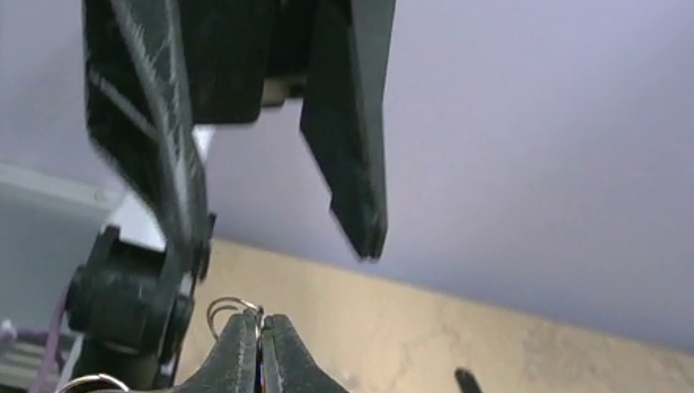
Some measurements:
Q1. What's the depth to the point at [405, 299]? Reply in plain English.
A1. As far as I can tell, the point at [405, 299] is 81.6 centimeters from the camera.

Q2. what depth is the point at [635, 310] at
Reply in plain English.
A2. In camera coordinates, the point at [635, 310] has a depth of 91.8 centimeters.

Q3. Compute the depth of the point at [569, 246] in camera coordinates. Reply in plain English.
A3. Relative to the camera, the point at [569, 246] sits at a depth of 86.4 centimeters.

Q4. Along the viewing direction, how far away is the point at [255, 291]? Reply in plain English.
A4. From the lens, the point at [255, 291] is about 73.8 centimeters away.

